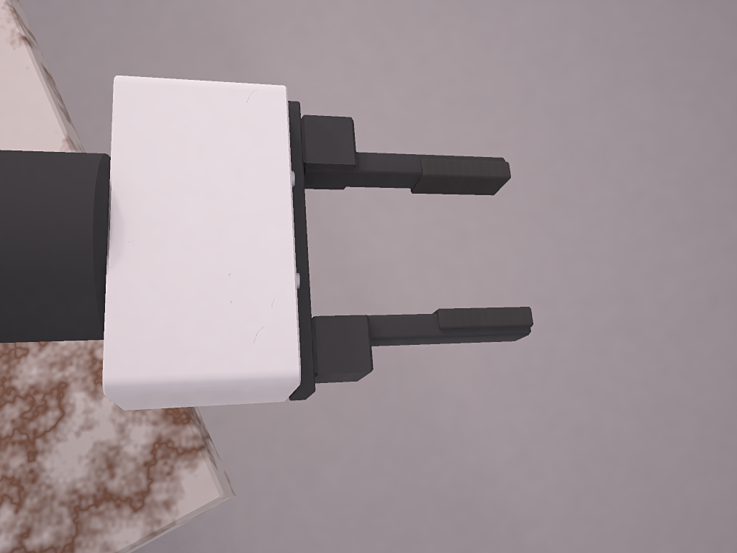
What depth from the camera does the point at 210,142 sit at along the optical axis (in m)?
0.199

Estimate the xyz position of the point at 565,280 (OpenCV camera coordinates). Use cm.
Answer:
(35.5, 0.7, 117.1)

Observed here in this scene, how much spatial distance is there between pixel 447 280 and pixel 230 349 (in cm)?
100.8

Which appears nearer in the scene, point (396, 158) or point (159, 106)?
point (159, 106)

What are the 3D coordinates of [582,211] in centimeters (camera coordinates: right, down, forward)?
(39.8, -12.1, 120.9)

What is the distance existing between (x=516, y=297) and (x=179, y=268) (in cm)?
102.9

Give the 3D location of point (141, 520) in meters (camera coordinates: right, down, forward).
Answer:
(-0.114, 0.123, 0.327)

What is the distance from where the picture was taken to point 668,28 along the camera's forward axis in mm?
1319

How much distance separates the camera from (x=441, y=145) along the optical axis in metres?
1.249

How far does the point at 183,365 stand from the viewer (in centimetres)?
17.8

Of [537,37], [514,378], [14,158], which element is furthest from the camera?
[537,37]

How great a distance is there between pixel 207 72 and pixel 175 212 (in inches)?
47.48

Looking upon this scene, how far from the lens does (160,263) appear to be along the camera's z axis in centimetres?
18.5

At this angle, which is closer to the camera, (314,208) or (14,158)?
(14,158)

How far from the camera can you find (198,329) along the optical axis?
182 millimetres

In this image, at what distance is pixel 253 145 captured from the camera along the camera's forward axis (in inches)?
7.95

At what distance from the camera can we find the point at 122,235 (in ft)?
0.606

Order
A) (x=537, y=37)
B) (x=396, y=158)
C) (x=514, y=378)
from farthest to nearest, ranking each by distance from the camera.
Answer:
(x=537, y=37) > (x=514, y=378) > (x=396, y=158)

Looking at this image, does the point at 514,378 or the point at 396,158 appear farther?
the point at 514,378

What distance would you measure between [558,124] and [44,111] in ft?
3.451

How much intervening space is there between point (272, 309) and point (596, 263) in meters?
1.086

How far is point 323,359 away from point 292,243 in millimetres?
37

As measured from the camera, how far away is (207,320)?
18.3 cm
